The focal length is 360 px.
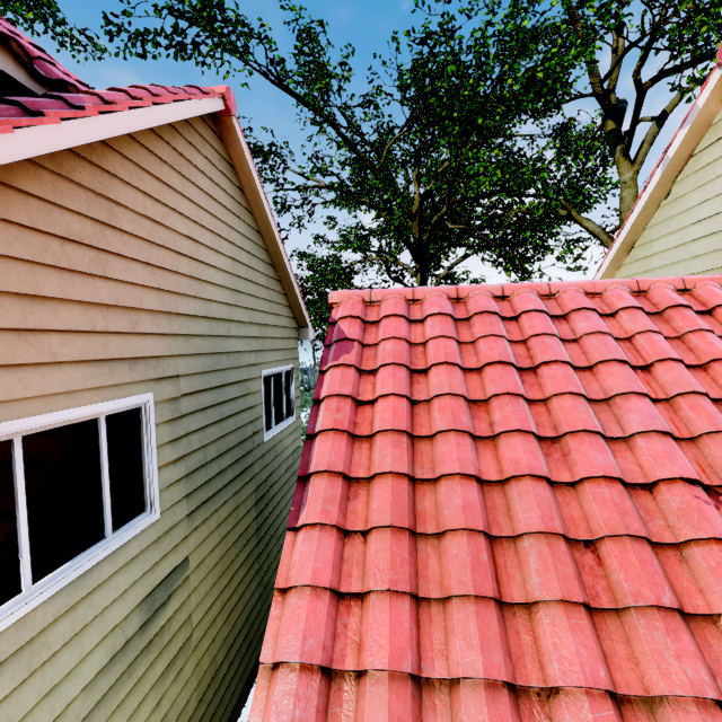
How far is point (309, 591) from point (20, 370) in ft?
8.52

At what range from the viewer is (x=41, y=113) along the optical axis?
2516 millimetres

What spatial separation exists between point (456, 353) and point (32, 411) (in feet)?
12.2

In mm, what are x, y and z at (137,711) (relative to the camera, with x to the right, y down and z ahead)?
(-2258, 3533, 3641)

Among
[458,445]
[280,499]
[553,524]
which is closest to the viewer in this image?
[553,524]

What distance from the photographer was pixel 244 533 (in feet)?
20.0

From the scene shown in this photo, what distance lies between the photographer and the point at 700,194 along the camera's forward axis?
208 inches

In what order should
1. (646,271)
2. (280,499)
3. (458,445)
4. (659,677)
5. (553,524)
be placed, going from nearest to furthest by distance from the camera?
1. (659,677)
2. (553,524)
3. (458,445)
4. (646,271)
5. (280,499)

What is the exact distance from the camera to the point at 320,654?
7.41ft

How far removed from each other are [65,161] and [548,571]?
482cm

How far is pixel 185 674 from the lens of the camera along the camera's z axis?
4.43 meters

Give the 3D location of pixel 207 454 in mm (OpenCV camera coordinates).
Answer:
(-2128, 1286, 4988)

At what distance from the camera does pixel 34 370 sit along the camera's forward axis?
2695 mm

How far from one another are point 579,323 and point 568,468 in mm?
1865

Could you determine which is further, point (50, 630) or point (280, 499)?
point (280, 499)

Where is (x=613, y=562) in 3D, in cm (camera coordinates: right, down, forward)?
(172, 137, 246)

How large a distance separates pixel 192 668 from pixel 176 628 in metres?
0.78

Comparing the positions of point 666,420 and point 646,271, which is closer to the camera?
point 666,420

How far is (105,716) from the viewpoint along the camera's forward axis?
10.7ft

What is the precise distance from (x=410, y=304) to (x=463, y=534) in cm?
293

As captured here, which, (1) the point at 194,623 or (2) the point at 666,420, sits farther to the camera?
(1) the point at 194,623

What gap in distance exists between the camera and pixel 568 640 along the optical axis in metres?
2.18

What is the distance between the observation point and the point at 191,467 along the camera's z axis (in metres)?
4.61
